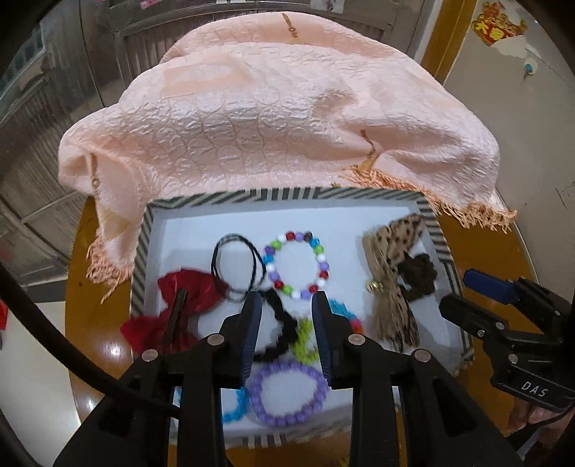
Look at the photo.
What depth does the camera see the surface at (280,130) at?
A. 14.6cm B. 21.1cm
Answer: B
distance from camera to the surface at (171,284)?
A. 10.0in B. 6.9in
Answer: B
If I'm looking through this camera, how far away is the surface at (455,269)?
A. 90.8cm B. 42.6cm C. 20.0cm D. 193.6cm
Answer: C
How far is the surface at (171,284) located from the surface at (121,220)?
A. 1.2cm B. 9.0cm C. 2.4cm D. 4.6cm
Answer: B
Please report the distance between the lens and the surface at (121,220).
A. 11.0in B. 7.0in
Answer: B
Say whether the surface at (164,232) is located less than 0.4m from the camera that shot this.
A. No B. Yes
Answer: B
